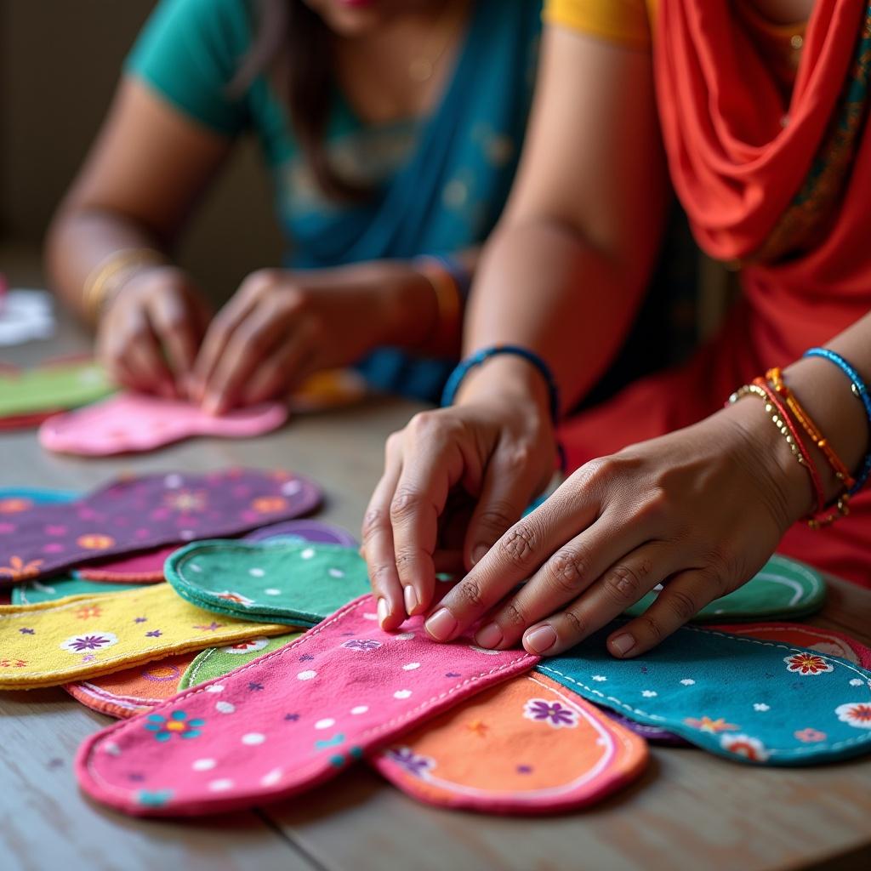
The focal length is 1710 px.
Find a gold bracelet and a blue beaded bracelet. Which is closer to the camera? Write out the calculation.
Gold bracelet: pixel (114, 276), depth: about 125.7 cm
Blue beaded bracelet: pixel (494, 353), depth: about 91.2 cm
Depths: 91.2 < 125.7
Closer: blue beaded bracelet
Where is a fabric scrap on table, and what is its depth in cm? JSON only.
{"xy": [285, 718], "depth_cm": 67.3}
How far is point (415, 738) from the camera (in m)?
0.662
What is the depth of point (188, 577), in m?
0.785
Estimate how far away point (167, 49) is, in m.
1.365
